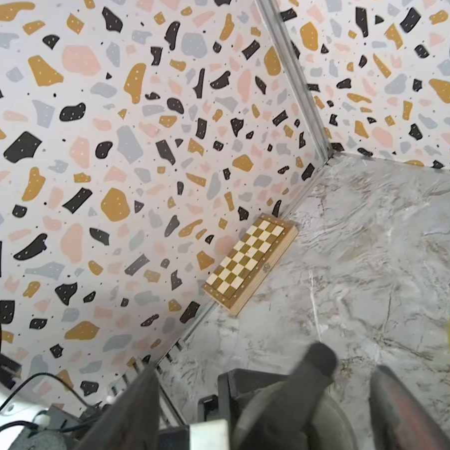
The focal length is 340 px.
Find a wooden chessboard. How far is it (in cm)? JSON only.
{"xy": [233, 283], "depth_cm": 77.5}
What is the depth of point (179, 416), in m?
0.642
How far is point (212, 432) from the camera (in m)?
0.179
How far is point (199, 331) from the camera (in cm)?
76.3
